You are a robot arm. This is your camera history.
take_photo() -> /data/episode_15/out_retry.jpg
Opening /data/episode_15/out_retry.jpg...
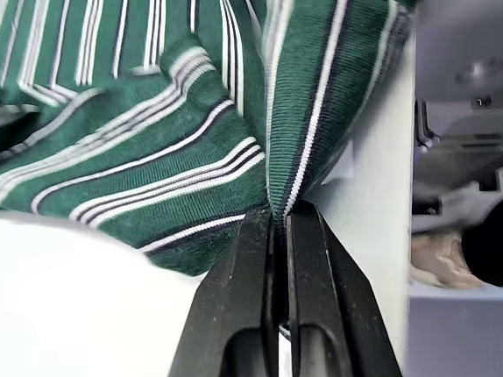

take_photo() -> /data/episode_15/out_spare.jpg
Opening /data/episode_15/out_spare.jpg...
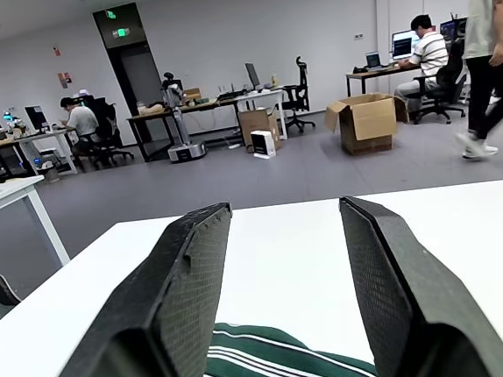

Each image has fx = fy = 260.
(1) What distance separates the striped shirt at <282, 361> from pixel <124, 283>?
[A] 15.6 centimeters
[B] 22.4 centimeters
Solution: [B] 22.4 centimeters
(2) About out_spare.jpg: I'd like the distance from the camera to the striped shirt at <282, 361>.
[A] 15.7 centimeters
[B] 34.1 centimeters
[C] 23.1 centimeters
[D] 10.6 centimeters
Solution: [C] 23.1 centimeters
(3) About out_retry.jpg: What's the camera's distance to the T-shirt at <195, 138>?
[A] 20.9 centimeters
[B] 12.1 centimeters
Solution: [B] 12.1 centimeters
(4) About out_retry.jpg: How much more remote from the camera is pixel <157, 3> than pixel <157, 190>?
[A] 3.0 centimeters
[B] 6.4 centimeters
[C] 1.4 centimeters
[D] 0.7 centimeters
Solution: [A] 3.0 centimeters
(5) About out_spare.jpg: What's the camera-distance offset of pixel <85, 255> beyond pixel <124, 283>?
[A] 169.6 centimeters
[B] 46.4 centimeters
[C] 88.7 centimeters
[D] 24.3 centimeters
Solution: [B] 46.4 centimeters
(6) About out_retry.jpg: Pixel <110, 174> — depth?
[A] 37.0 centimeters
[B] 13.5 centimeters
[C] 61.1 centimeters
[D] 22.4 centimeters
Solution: [B] 13.5 centimeters
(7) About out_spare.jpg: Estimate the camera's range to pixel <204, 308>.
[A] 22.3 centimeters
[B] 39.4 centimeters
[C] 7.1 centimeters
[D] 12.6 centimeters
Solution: [C] 7.1 centimeters
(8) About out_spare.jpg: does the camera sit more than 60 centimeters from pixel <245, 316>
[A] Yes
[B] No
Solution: [B] No
